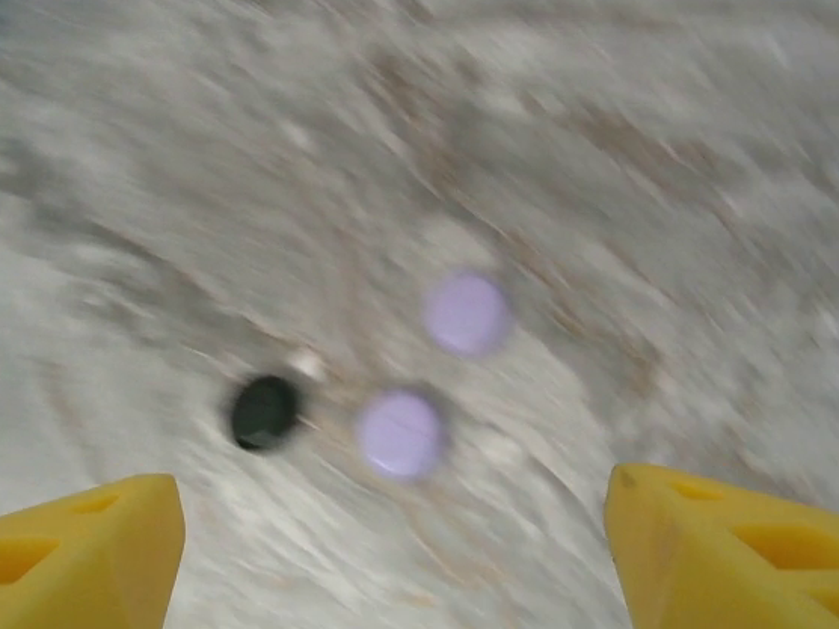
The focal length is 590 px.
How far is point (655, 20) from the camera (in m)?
0.39
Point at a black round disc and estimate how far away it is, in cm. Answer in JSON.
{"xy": [266, 409], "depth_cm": 35.7}
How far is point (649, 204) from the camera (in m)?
0.35
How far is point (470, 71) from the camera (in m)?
0.42
